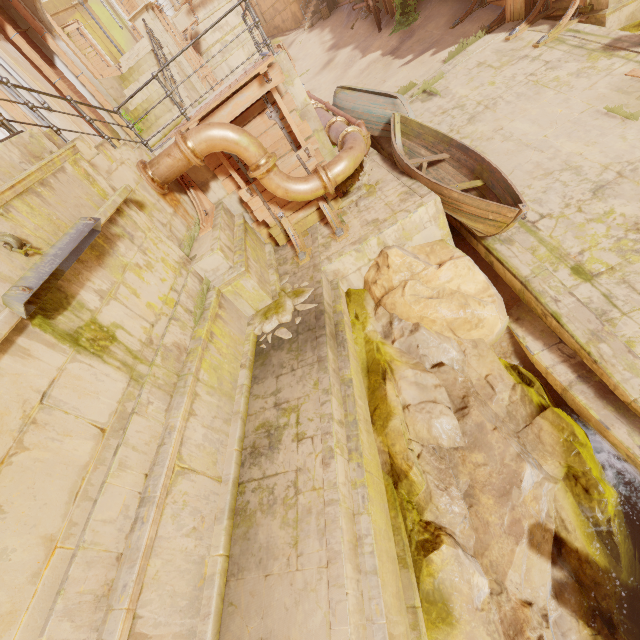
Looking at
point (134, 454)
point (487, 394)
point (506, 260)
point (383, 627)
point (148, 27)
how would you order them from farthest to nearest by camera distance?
point (148, 27) > point (506, 260) > point (487, 394) > point (134, 454) > point (383, 627)

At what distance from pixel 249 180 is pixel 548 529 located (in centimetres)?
862

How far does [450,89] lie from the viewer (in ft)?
33.8

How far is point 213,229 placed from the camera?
22.6 ft

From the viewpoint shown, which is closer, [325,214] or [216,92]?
[325,214]

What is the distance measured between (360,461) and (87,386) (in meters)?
3.51

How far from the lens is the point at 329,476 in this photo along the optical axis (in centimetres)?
402

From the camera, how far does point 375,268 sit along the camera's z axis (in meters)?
7.12

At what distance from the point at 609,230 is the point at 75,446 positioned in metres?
8.83

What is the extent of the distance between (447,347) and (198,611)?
5382mm

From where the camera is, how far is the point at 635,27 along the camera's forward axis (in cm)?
834

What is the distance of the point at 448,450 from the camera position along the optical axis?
514 centimetres

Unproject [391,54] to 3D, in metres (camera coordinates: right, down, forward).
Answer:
(3.10, -11.51, 13.88)

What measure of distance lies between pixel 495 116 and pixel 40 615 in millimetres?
12364

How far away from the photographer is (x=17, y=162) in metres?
4.08

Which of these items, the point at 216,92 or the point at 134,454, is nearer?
the point at 134,454

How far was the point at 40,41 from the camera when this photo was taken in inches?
373

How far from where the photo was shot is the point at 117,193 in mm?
5074

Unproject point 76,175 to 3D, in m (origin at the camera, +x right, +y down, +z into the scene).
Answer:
(-3.55, -2.11, 4.66)

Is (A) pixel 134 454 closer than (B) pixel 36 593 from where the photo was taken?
No

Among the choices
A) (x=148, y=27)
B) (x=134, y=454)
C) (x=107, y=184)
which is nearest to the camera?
(x=134, y=454)

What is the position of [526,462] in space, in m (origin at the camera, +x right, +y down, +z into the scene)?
(3.07, 2.12, 4.75)

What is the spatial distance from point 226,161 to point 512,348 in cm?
727
